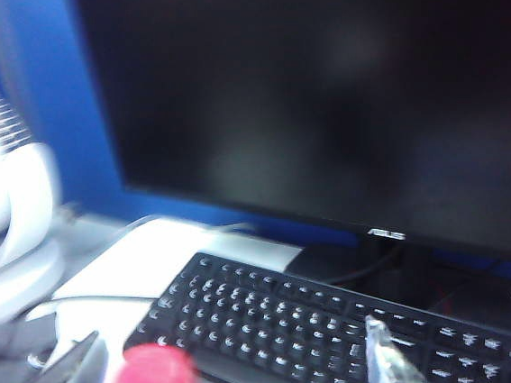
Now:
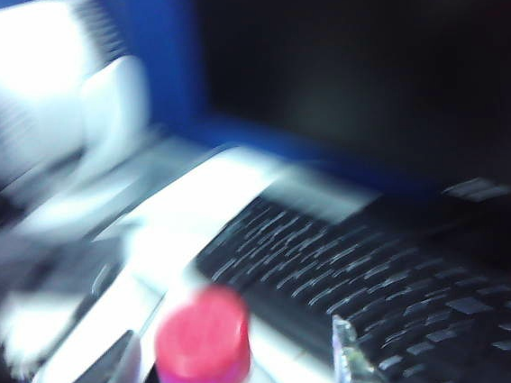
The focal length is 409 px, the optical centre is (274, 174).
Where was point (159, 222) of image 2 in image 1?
[96, 290]
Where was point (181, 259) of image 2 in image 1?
[123, 327]
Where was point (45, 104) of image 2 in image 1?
out of view
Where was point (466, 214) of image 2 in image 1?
[395, 249]
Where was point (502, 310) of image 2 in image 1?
[438, 337]
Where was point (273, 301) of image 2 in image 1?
[222, 360]
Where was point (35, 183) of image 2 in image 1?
out of view
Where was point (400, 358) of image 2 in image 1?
out of view
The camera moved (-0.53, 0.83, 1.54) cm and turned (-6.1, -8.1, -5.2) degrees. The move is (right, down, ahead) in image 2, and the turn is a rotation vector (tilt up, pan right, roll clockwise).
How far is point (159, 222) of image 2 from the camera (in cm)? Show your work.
Match in image 1: (96, 290)
Lens distortion: small
Without the rotation = (96, 290) rotated by (6.1, 8.1, 5.2) degrees = (157, 227)
Parallax in y = 227 - 222 = 5 px, too small to triangulate
Depth by eye ≈ 51.7 cm
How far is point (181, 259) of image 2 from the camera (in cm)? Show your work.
Match in image 1: (123, 327)
Lens distortion: small
Without the rotation = (123, 327) rotated by (6.1, 8.1, 5.2) degrees = (179, 263)
Parallax in y = 263 - 259 = 4 px, too small to triangulate
Depth by eye ≈ 46.2 cm
